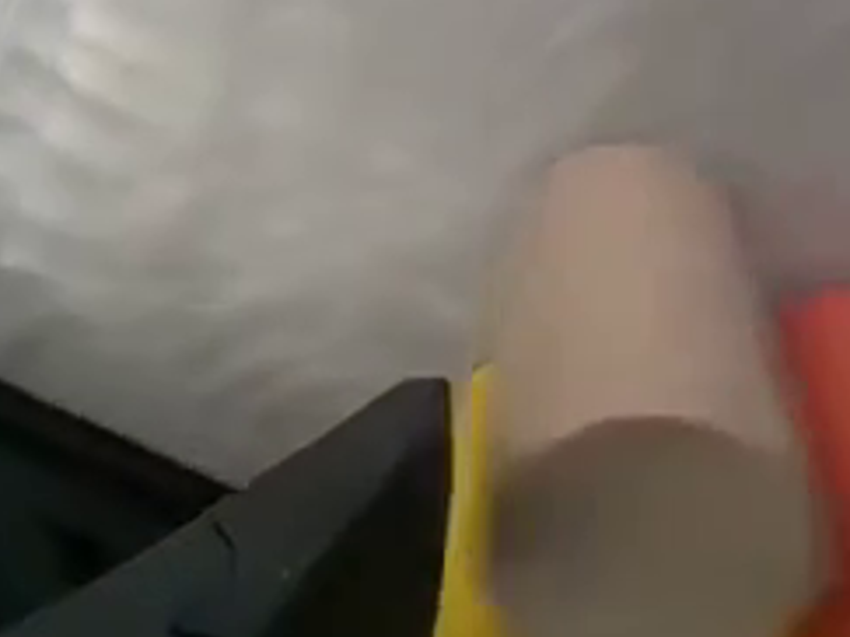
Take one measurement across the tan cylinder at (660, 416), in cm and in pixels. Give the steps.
Real size ≈ 2.6 cm
Endpoints: (494, 416), (788, 416)
Apparent size = 788 − 494 = 294 px
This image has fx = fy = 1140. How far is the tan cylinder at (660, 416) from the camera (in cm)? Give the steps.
Depth = focal length × real size ÷ apparent size = 1140 × 2.6 ÷ 294 = 10.1 cm
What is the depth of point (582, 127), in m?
0.145
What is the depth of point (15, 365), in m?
0.160
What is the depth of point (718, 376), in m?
0.101
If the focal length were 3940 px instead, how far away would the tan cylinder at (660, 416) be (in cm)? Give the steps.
Depth = focal length × real size ÷ apparent size = 3940 × 2.6 ÷ 294 = 34.8 cm
